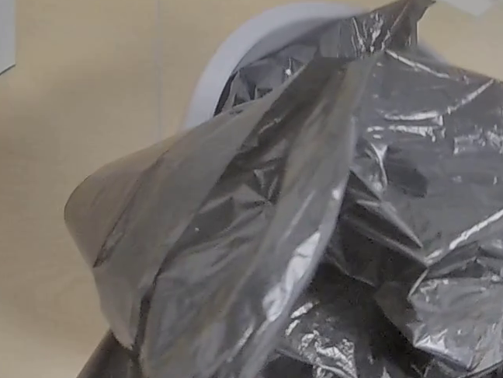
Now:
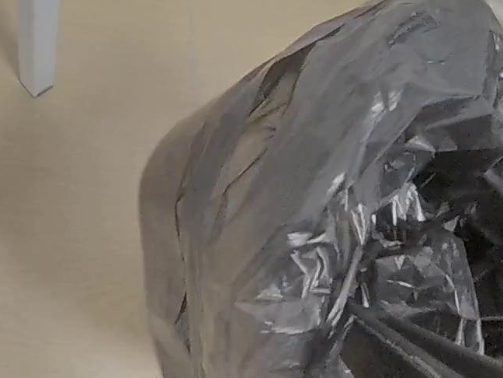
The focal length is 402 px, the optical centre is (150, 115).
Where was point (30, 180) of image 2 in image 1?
out of view
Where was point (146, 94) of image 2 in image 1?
[109, 75]
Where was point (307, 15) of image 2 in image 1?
[278, 0]
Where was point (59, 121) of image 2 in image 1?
[20, 101]
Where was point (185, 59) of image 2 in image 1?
[151, 41]
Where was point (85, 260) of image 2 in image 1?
[43, 239]
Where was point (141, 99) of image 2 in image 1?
[104, 80]
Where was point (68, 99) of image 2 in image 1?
[30, 80]
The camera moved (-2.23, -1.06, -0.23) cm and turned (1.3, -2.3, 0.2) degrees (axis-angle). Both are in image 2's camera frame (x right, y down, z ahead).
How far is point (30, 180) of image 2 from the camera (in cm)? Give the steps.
Same point in image 1: out of view, so can't triangulate
Depth ≈ 36.0 cm
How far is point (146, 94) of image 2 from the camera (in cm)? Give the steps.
Same point in image 1: (109, 75)
Lens distortion: small
Without the rotation = (109, 75) rotated by (-1.3, 2.3, -0.2) degrees = (125, 84)
Disparity in x = 125 - 146 = -21 px
Pixels from centre = 125 - 150 = -25 px
Depth = (focal length · move right - pixels from centre · move ahead) / disparity = (402 · (-2.23) - (-25) · (-0.23)) / (-21) = (-896.46 - 5.75) / (-21) = -902.21 / (-21) = 43.0 cm
